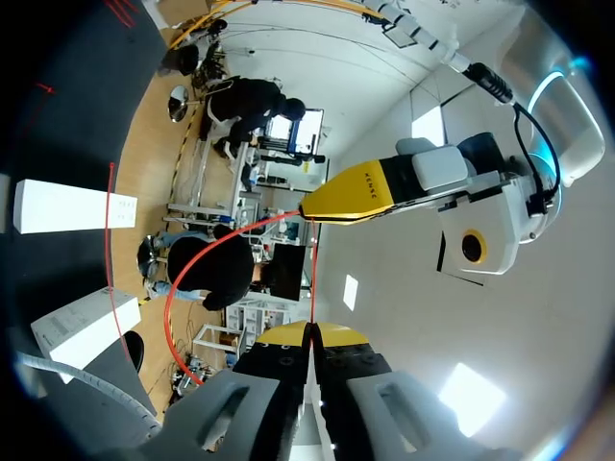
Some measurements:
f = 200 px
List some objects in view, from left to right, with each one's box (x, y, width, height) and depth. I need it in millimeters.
1. white desk: [192, 324, 53, 34]; 2335 mm
2. white shelf: [226, 293, 71, 53]; 4198 mm
3. computer monitor: [265, 109, 59, 45]; 2146 mm
4. computer monitor: [270, 243, 36, 58]; 2186 mm

